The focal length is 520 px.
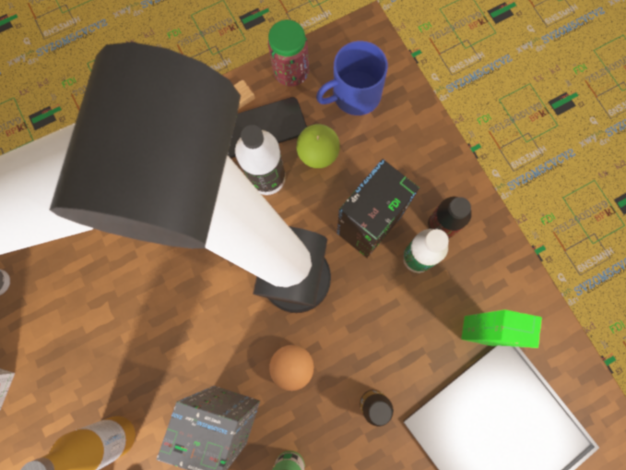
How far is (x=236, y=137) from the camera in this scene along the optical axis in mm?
897

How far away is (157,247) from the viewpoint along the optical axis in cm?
87.2

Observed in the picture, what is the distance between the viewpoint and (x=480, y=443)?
797mm

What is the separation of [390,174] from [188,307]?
1.284 ft

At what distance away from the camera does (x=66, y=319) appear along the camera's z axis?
2.799 feet

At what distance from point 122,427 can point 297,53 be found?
2.041 feet

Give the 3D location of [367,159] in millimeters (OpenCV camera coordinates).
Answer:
(93, -129, 892)

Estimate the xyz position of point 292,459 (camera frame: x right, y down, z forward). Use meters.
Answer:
(-0.029, 0.318, 0.751)

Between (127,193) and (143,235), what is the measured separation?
0.176 ft

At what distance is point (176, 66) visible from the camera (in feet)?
0.894

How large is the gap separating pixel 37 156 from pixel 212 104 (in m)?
0.111

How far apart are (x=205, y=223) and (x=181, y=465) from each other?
0.427m

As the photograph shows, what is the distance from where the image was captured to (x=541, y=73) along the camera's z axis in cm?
158.7

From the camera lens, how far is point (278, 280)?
1.970 feet

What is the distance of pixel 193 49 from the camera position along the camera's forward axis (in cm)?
163.0

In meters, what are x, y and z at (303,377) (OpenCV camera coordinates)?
(-0.013, 0.207, 0.770)

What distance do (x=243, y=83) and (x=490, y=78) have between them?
0.981m

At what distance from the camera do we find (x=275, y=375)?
2.538ft
